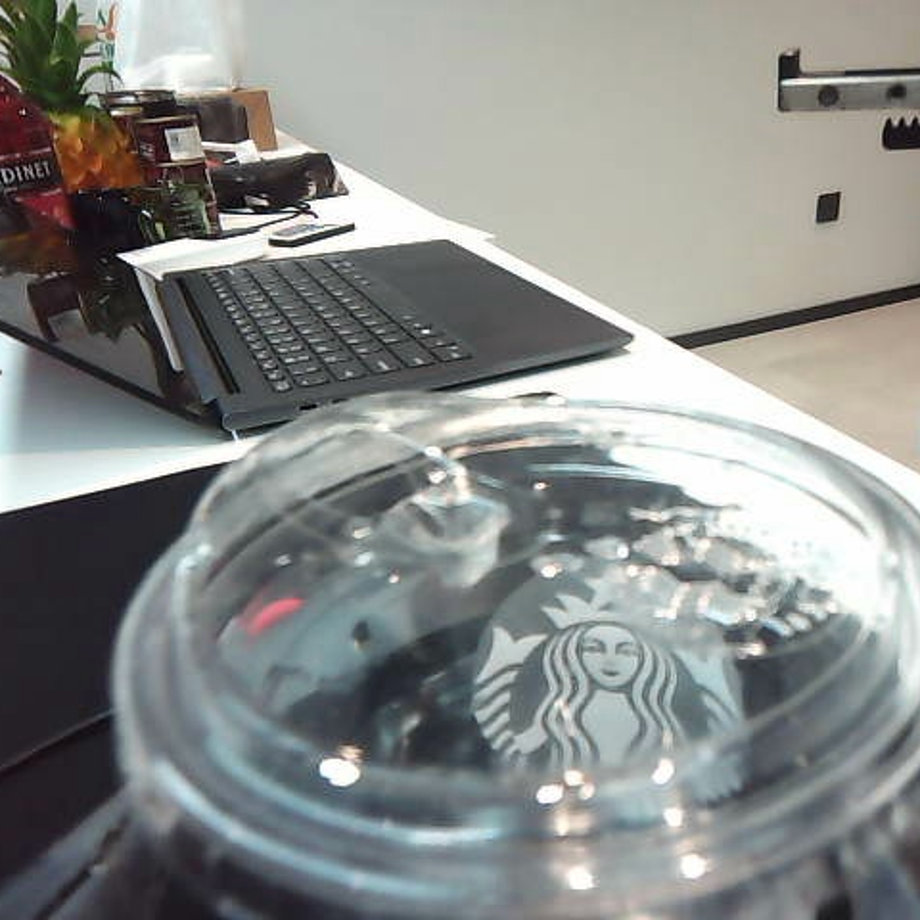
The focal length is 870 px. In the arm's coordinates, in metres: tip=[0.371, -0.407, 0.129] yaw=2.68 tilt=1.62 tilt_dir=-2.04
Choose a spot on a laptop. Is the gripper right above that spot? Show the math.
Laptop: at (259, 344)
Going straight down, the gripper lands: below the image
Offset right in the image ~ -0.182 m
Offset up in the image ~ 0.392 m
Image right, in the arm's axes = (cos(yaw), sin(yaw)) = (cos(2.68), sin(2.68)) = (-0.895, 0.445)
Image up, in the arm's axes = (-sin(yaw), cos(yaw)) = (-0.445, -0.895)
Move = offset right * image right + offset up * image up = -0.182 * (-0.895, 0.445) + 0.392 * (-0.445, -0.895) = (-0.012, -0.432) m
New position = tip + move = (0.371, -0.407) + (-0.012, -0.432) = (0.359, -0.839) m
Distance to move = sqrt((-0.012)**2 + (-0.432)**2) = 0.432 m
Lined up (within 0.02 m)? 0.432 >= 0.02, so no
